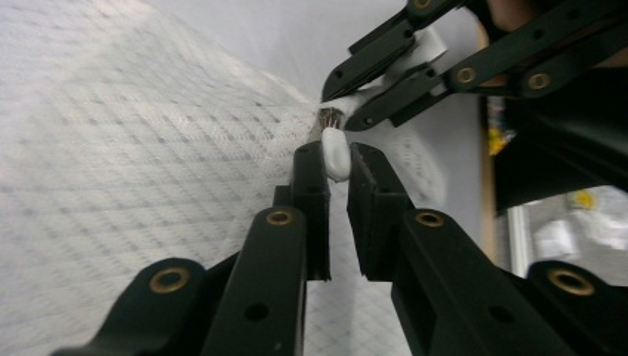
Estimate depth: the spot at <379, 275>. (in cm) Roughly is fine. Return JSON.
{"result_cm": 8}
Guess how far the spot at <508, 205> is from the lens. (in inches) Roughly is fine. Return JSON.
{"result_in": 14}
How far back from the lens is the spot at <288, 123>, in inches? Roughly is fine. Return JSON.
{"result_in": 6}
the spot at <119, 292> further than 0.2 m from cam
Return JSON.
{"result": false}
